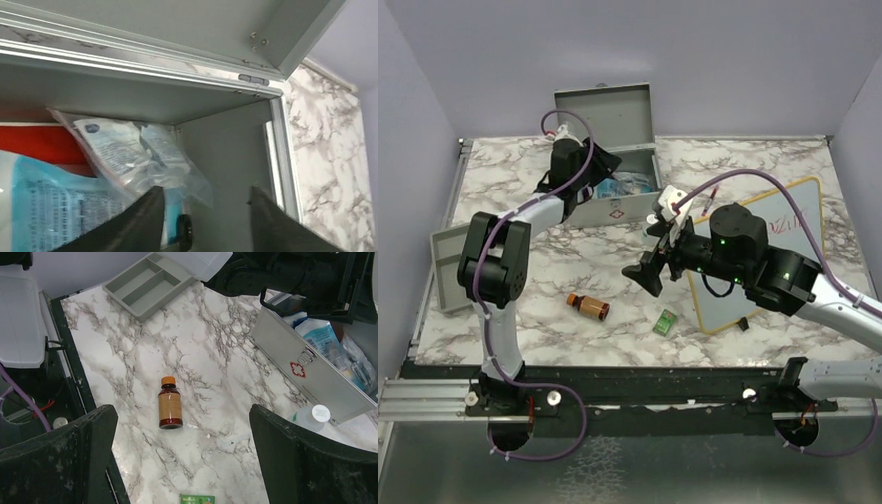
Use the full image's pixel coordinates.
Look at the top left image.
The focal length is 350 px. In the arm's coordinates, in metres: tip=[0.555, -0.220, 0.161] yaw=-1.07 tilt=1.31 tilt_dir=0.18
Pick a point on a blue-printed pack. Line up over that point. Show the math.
Blue-printed pack: at (34, 208)
Spot straight below the gripper: (101, 209)
Error right in the image ≈ -0.040 m
Error up in the image ≈ -0.004 m
Image right, in the arm's axes = (cos(yaw), sin(yaw)) = (cos(-1.07), sin(-1.07)) = (0.480, -0.877)
Image up, in the arm's axes = (-sin(yaw), cos(yaw)) = (0.877, 0.480)
Move = error right × image right + error up × image up = -0.040 × (0.480, -0.877) + (-0.004) × (0.877, 0.480) = (-0.023, 0.033) m
Target = tip + move = (0.555, -0.220) + (-0.023, 0.033) = (0.532, -0.187) m
Length of the move = √((-0.023)² + 0.033²) = 0.040 m
Already lined up (within 0.02 m)? 0.040 ≥ 0.02, so no
